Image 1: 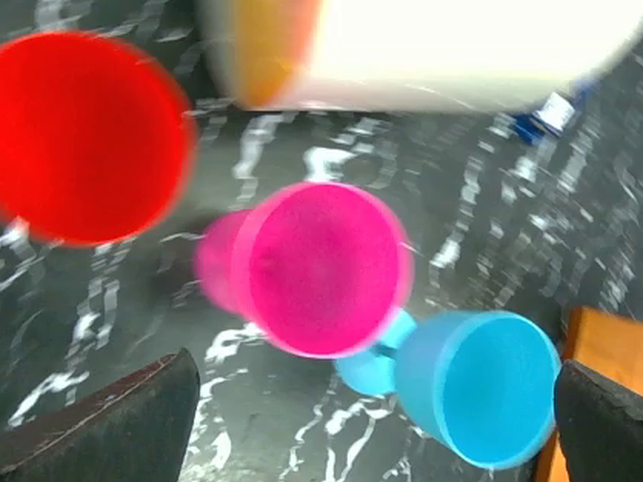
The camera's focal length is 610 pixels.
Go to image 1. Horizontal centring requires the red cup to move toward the right.
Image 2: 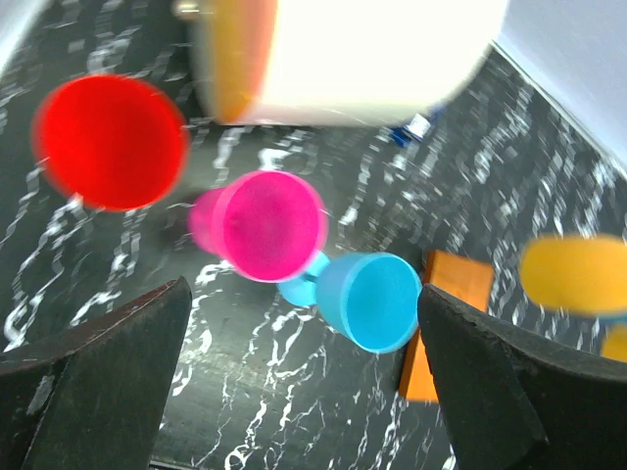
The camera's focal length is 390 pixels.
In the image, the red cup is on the left.
